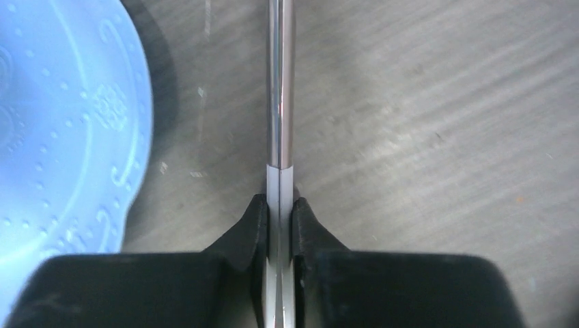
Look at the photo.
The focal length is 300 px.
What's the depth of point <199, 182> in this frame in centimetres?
Approximately 15.3 centimeters
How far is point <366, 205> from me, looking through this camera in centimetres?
Approximately 15.6 centimeters
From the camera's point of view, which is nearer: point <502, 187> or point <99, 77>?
Point <99, 77>
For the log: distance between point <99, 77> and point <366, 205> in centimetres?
Approximately 14.3 centimeters
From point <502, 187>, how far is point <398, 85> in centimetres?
Approximately 7.8 centimeters
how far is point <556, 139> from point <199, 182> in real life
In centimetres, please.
Approximately 18.2 centimeters
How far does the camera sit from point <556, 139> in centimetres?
Approximately 14.7 centimeters
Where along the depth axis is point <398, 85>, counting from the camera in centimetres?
Approximately 14.1 centimeters
